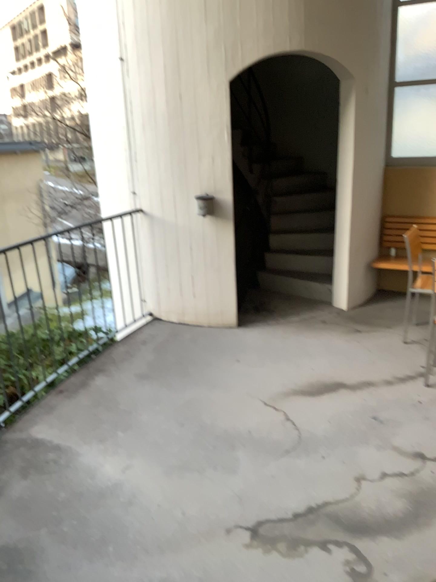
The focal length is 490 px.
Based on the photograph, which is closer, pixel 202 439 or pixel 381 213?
pixel 202 439

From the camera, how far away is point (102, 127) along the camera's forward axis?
437 centimetres

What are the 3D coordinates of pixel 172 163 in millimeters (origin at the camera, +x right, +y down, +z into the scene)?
(-363, -986, 3973)

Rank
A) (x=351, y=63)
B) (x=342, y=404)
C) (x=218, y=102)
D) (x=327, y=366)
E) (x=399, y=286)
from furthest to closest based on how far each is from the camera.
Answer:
(x=399, y=286) > (x=351, y=63) > (x=218, y=102) > (x=327, y=366) > (x=342, y=404)

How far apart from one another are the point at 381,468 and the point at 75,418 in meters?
1.74

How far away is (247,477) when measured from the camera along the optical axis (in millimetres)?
2354

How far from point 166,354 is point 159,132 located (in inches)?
70.3

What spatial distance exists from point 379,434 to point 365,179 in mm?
2620

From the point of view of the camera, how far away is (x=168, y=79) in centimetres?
379

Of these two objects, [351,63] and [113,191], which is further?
[113,191]

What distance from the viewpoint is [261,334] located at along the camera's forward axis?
13.4 feet

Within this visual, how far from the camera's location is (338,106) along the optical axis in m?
4.11

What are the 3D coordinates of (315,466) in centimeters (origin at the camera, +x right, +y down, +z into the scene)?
(49, 90, 241)

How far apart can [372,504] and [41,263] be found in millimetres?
2422

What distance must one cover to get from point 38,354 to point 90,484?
1216mm

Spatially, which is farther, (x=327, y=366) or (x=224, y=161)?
(x=224, y=161)

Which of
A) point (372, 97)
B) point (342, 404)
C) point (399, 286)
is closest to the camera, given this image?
point (342, 404)

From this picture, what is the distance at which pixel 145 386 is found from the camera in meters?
3.26

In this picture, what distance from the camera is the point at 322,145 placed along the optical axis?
4395 mm

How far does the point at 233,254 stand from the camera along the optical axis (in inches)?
162

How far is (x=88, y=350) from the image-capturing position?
376 centimetres

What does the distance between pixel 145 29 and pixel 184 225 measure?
1.52 metres

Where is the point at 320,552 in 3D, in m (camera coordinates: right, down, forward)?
(0.41, 1.06, 1.92)
